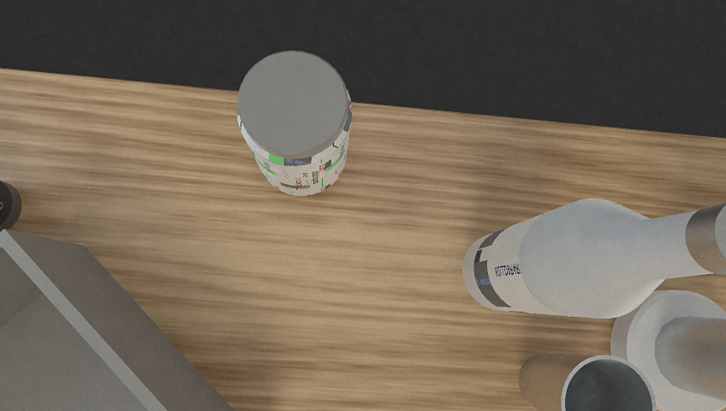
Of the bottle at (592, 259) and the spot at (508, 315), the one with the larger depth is the spot at (508, 315).
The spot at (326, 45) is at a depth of 1198 mm.
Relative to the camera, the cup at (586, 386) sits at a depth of 453 mm.
